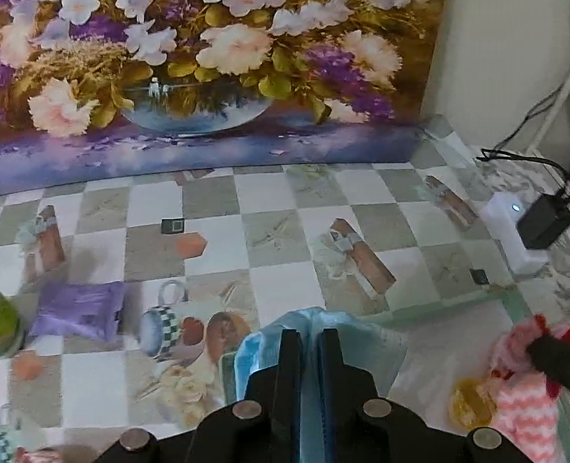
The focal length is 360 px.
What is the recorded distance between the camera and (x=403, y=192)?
0.436 meters

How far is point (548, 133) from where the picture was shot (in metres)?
0.611

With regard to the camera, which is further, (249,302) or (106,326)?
(249,302)

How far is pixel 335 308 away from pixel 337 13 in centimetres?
31.3

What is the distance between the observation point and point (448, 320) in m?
0.323

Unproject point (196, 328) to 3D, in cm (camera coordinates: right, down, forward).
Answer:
(-7.8, 8.4, 29.7)

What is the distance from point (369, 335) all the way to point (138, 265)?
0.890 feet

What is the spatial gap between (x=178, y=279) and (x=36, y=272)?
0.161 m

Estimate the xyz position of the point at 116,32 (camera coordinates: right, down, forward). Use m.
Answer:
(-0.176, -0.207, 0.298)

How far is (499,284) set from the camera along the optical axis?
1.198 ft

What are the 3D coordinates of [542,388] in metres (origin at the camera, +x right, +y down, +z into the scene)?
(0.209, 0.127, 0.215)

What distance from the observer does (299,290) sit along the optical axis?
331 millimetres

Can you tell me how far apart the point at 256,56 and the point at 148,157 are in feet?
0.560

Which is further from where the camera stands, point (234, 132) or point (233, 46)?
point (234, 132)

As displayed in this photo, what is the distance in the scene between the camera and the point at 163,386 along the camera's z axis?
261 millimetres

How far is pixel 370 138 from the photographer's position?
0.446 metres

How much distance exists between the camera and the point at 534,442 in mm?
201

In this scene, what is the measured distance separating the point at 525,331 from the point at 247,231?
0.275 meters

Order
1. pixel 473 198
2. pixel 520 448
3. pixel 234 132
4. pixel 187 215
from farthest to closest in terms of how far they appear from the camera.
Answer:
pixel 473 198 → pixel 234 132 → pixel 187 215 → pixel 520 448

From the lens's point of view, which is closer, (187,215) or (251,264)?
(251,264)

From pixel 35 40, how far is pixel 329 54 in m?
0.331

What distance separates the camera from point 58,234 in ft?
1.115

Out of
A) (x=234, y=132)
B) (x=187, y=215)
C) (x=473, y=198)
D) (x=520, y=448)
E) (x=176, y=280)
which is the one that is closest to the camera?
(x=520, y=448)
